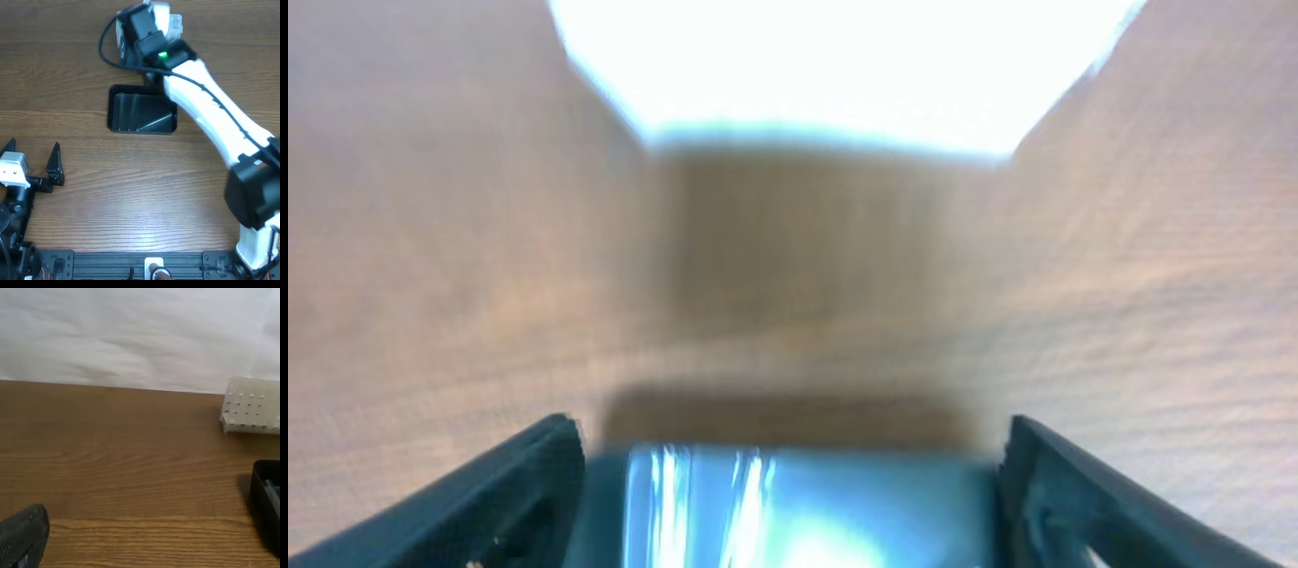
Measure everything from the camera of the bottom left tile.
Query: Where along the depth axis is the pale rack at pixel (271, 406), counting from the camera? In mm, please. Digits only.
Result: 483
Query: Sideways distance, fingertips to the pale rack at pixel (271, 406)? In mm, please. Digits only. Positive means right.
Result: 174
